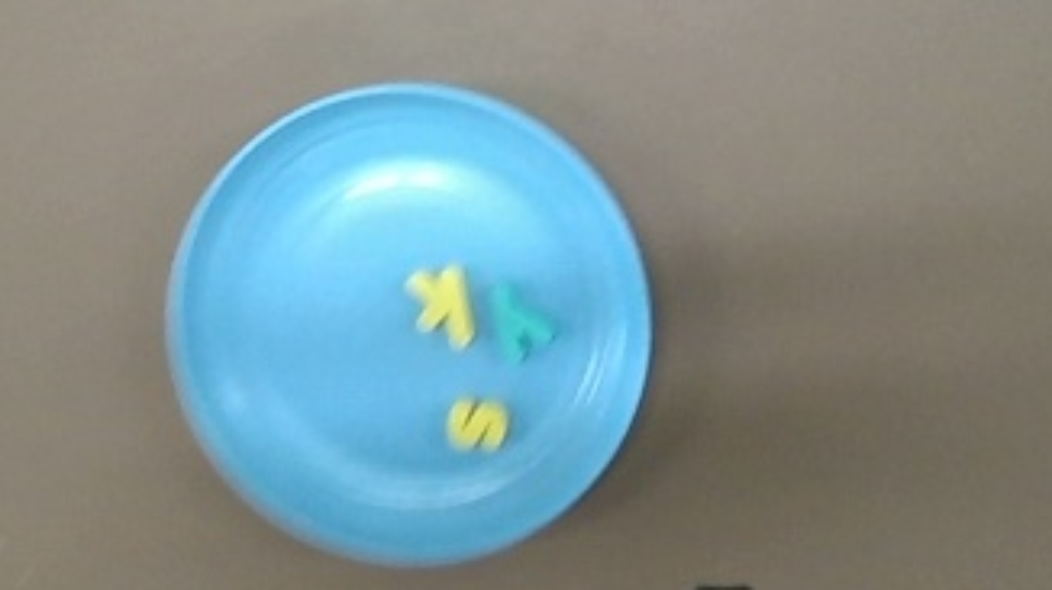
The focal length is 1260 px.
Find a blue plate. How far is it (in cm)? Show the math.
Location: (343, 404)
Opposite edges: (239, 153), (579, 493)
Span in pixels = sqrt((579 - 239)^2 + (493 - 153)^2) = 481 px
True span: about 19.7 cm
Depth = focal length * true span / span in pixels = 1260 * 19.7 / 481 = 51.6 cm
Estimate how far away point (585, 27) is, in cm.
51.8
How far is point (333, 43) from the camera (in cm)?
53.1
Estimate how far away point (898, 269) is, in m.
0.507
